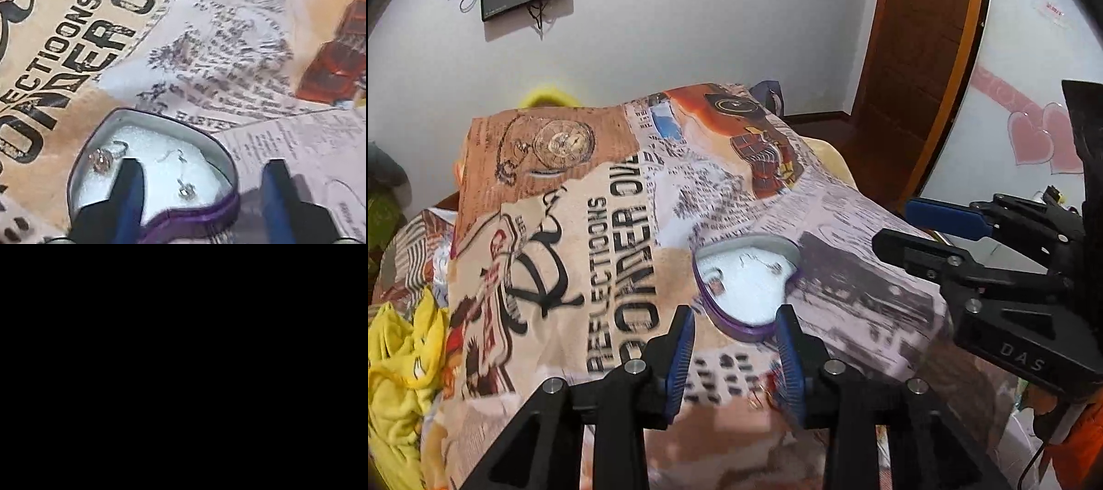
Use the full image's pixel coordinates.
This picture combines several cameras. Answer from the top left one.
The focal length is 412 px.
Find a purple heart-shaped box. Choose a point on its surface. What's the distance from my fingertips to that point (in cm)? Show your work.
Where the fingertips would meet: at (199, 184), depth ≈ 12.9 cm
Purple heart-shaped box: at (190, 219), depth ≈ 21.8 cm
Forward = object depth - fingertip depth = 21.8 - 12.9 = 8.9 cm
Right of the fingertips ≈ -0.4 cm
Down from the fingertips ≈ 4.6 cm
Total distance = sqrt(forward^2 + right^2 + down^2) = sqrt(8.9^2 + (-0.4)^2 + 4.6^2) = 10.0 cm
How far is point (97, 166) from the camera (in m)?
0.246
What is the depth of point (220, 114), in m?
0.311
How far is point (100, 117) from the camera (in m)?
0.288
